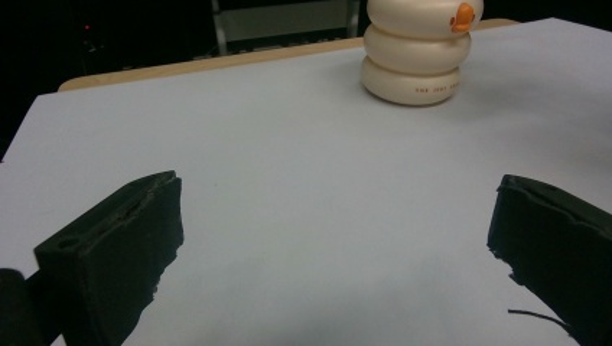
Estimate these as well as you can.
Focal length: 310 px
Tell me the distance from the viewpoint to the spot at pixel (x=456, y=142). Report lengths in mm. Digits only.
269

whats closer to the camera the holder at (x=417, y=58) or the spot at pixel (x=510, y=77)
holder at (x=417, y=58)

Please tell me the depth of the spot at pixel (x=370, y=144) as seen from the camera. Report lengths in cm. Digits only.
26.7

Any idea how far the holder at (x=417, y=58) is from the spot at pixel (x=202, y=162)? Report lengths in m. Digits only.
0.208

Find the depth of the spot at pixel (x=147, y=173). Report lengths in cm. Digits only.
24.0

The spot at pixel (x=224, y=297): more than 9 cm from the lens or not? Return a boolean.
true

